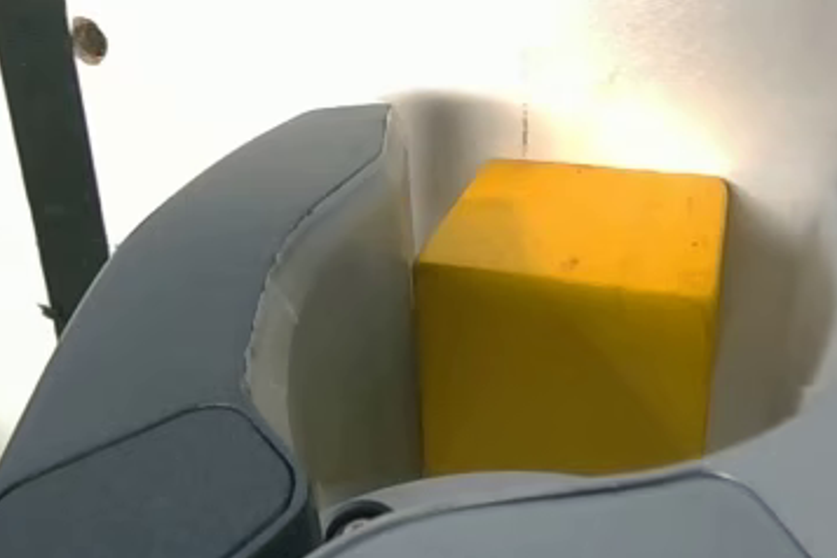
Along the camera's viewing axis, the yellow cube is 12.0 cm out.
